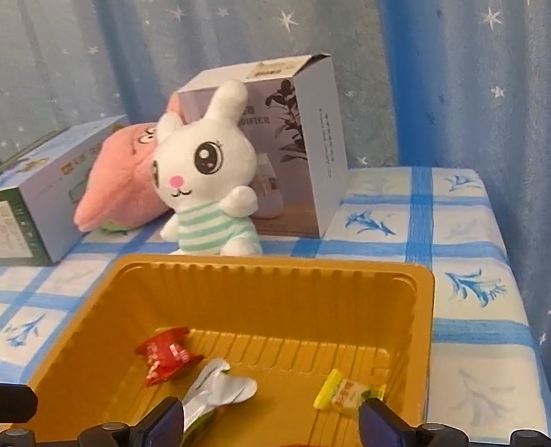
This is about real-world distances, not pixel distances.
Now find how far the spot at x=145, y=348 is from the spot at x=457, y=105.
around 0.503 meters
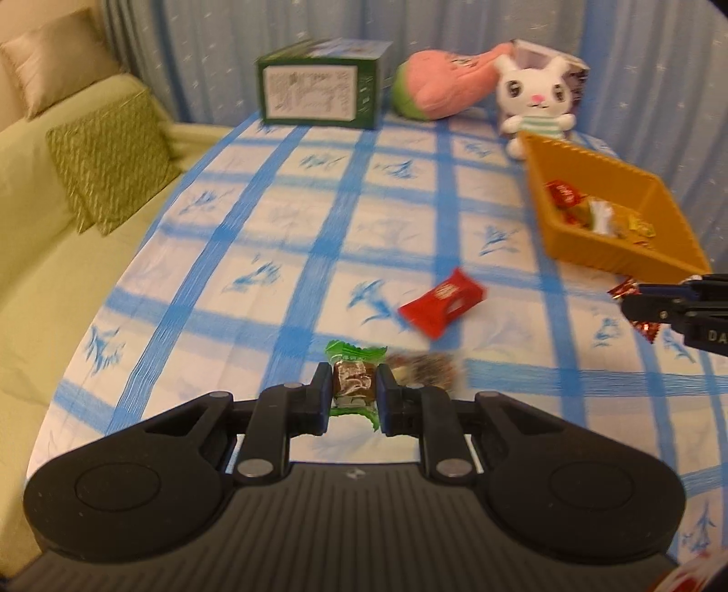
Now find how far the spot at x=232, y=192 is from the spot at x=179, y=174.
around 0.870 meters
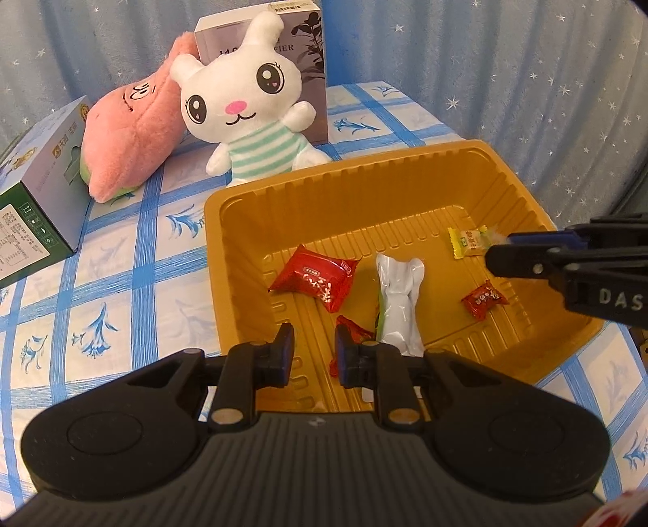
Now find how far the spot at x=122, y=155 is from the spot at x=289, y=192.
around 0.209 meters
